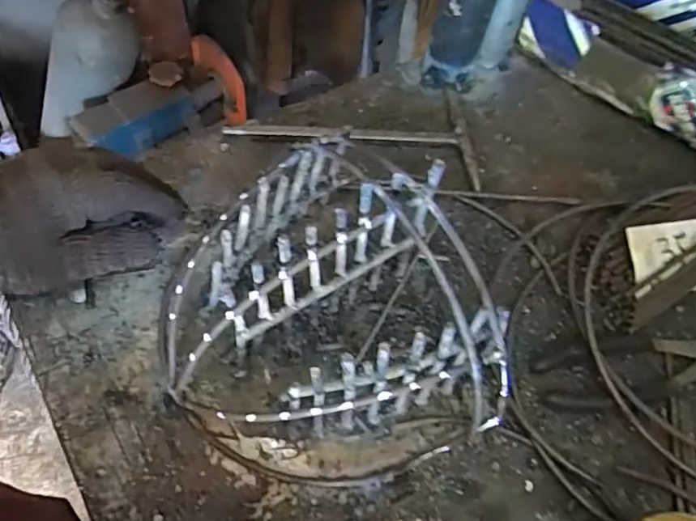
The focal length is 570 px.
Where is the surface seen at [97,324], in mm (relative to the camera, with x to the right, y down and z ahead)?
(-175, 44, 401)

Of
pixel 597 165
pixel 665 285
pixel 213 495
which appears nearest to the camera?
pixel 213 495

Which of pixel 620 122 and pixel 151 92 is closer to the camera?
pixel 620 122

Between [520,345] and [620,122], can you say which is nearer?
[520,345]

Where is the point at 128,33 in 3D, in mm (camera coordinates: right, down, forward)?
(-430, -445, 1123)

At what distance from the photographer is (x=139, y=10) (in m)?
1.189

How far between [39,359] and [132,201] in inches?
4.80

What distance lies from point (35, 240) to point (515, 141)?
0.404 meters

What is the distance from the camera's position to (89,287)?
0.407 metres

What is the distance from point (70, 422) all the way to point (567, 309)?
1.187ft

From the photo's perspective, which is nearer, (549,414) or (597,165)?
(549,414)

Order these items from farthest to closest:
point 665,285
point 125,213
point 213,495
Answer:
point 665,285, point 125,213, point 213,495

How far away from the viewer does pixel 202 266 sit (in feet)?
1.430

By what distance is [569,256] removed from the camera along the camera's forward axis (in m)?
0.460

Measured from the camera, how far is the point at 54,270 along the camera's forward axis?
1.215 feet

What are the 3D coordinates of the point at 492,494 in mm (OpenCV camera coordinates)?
(93, 152, 371)

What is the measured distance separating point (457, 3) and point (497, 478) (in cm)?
37.7

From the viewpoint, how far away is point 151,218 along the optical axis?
40.8 cm

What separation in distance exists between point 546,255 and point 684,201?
11.8 centimetres

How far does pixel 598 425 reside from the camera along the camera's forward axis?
1.306 ft

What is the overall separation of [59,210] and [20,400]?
1.090m

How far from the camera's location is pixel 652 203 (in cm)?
45.8

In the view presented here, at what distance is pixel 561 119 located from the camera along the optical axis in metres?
0.542
